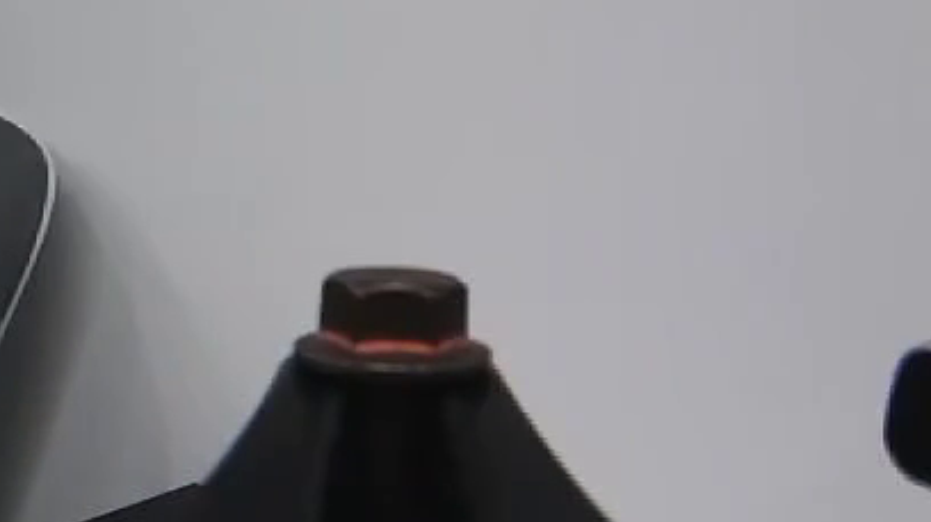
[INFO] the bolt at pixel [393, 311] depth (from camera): 11 centimeters.
